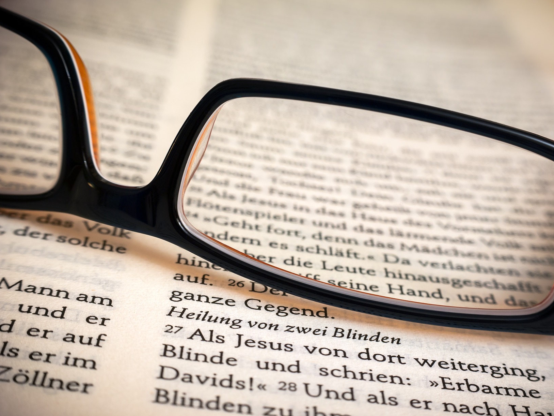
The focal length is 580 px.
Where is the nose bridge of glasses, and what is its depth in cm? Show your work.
Location: (117, 203)
Edges: (68, 192), (168, 214)
Size in the image = √((168 − 68)² + (214 − 192)²) = 102 px
True size ≈ 1.2 cm
Distance = focal length × true size / size in the image = 580 × 1.2 / 102 = 6.8 cm
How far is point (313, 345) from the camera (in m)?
0.07
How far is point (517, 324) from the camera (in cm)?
7.0
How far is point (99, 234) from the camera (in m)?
0.07
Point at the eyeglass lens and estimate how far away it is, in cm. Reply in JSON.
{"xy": [381, 203], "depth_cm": 8.8}
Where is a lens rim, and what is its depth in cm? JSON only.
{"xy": [541, 318], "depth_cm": 7.0}
